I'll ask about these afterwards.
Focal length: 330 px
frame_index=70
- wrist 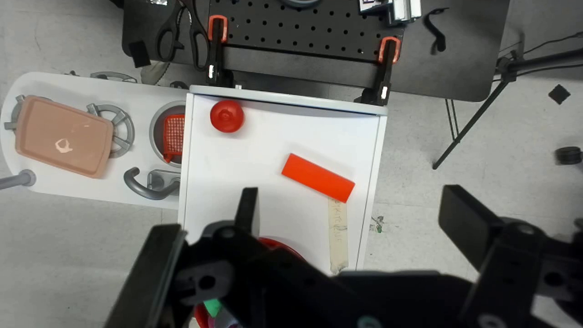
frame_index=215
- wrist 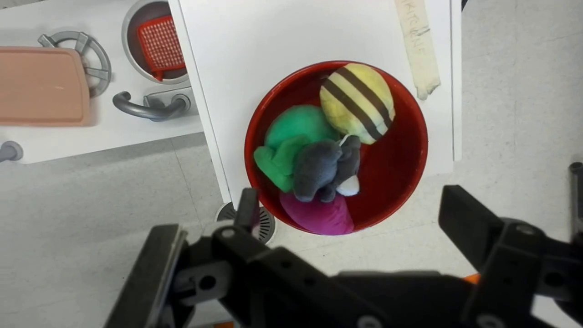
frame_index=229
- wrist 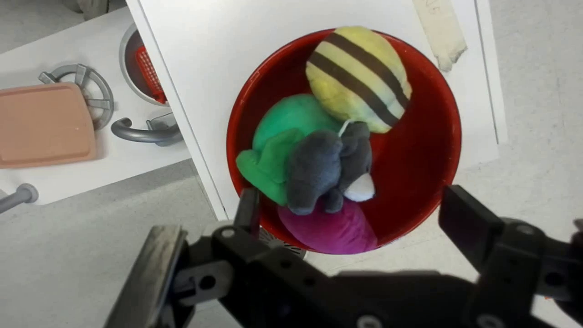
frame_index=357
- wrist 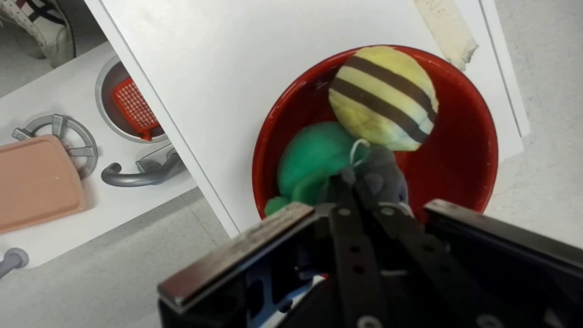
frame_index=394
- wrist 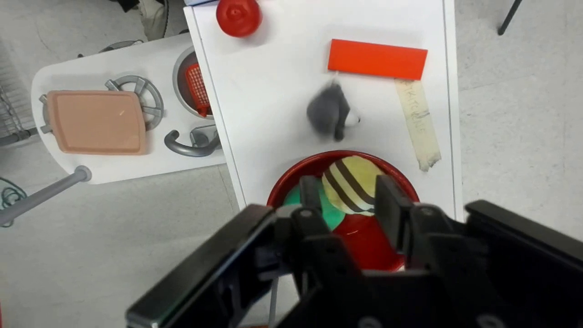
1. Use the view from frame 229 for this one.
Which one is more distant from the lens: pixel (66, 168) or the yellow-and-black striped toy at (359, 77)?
Pixel (66, 168)
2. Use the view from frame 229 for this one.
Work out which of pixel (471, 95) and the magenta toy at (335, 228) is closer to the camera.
The magenta toy at (335, 228)
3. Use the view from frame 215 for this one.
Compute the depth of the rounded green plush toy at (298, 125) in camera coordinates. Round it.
28 centimetres
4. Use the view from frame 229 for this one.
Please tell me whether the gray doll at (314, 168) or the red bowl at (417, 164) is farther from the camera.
The red bowl
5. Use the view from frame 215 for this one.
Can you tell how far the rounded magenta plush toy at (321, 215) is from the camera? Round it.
28 centimetres
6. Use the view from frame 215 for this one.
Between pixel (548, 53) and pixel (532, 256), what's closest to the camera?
Pixel (532, 256)
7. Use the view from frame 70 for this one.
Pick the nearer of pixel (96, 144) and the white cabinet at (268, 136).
The white cabinet at (268, 136)
